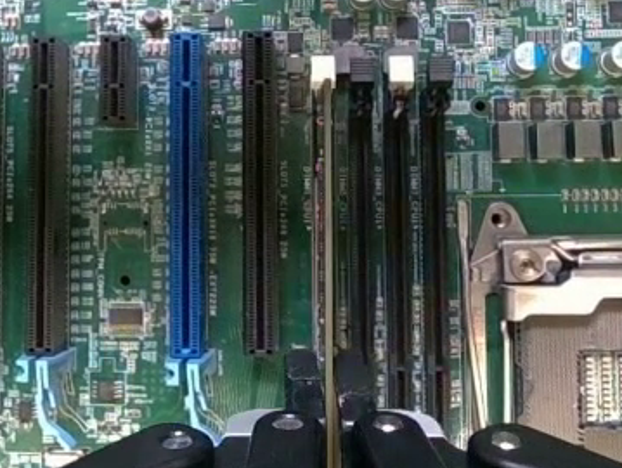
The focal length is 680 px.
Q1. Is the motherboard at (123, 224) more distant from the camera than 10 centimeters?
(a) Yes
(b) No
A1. a

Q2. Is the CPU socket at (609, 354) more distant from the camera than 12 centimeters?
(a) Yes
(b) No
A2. a

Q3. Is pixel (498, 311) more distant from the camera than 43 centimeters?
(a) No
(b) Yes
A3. a

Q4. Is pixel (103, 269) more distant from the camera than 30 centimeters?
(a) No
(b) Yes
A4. a

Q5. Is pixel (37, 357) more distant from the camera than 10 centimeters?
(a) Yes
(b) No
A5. a

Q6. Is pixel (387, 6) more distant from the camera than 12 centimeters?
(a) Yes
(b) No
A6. a

